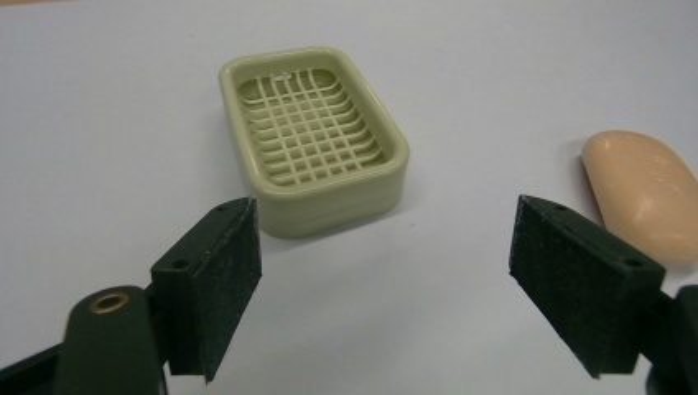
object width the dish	85 mm
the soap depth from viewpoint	187 mm
